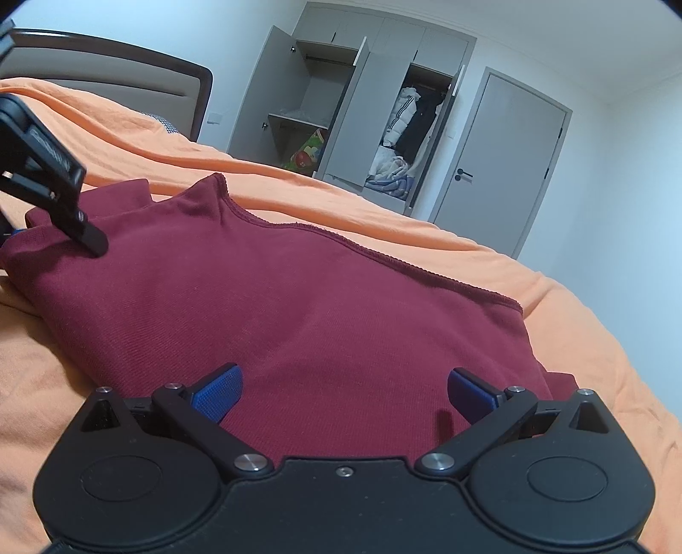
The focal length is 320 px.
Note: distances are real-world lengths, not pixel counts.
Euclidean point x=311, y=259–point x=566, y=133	3.11m
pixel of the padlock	Not in this picture
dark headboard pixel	x=128, y=73
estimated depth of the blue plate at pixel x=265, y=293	Not in the image
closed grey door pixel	x=503, y=162
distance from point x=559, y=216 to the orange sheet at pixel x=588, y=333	2.61m
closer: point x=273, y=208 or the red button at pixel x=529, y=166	Not in the image
